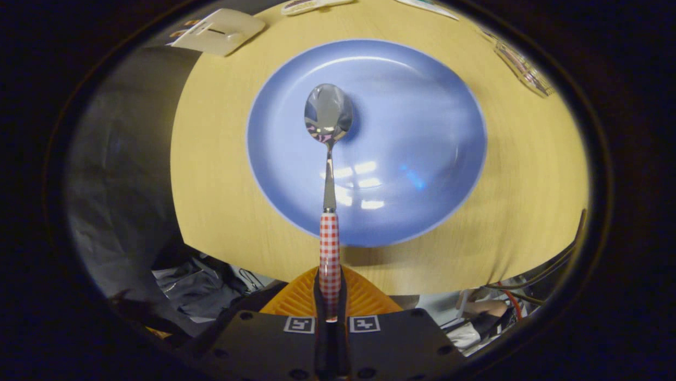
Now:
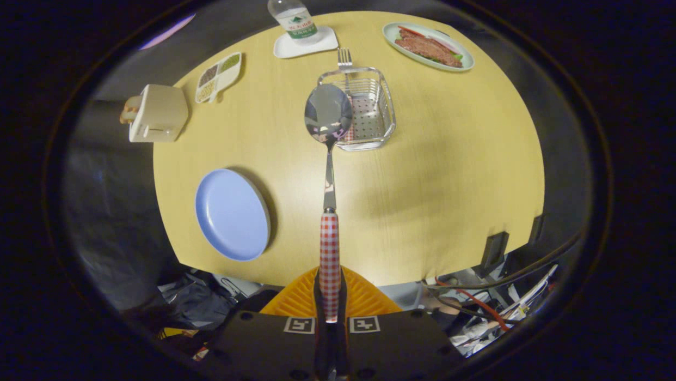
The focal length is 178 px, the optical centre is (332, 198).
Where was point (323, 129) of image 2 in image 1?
moved
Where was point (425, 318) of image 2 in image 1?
on the gripper
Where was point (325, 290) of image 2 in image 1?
on the gripper
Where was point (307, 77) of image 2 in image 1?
out of view
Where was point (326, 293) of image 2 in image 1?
on the gripper
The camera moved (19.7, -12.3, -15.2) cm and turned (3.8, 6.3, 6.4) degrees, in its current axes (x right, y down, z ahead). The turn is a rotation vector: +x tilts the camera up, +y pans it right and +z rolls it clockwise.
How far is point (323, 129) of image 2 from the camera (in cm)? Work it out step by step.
In image 1: it moved, so can't triangulate
Estimated depth ≈ 13.1 cm
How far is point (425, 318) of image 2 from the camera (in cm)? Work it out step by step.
In image 1: it moves with the camera, so can't triangulate
Estimated depth ≈ 5.3 cm
